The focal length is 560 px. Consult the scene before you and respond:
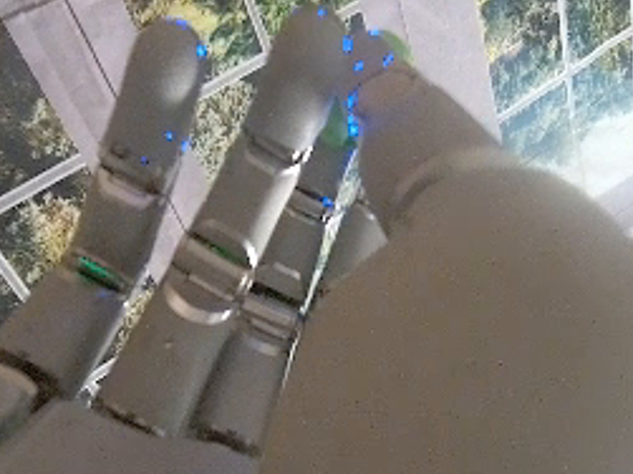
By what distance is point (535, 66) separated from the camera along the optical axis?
2.527ft

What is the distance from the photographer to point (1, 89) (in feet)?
1.635

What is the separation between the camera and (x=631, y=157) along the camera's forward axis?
2.964 feet

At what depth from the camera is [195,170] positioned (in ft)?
1.957

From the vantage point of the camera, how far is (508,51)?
74.3cm

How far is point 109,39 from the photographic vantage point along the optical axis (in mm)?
529

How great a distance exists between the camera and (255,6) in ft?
1.926

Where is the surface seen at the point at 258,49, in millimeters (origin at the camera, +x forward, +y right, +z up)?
(598, -61, 174)

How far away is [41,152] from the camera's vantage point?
1.725ft

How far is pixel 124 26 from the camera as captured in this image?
533 mm

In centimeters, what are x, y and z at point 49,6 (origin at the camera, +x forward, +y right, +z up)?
(50.1, -23.1, 18.0)
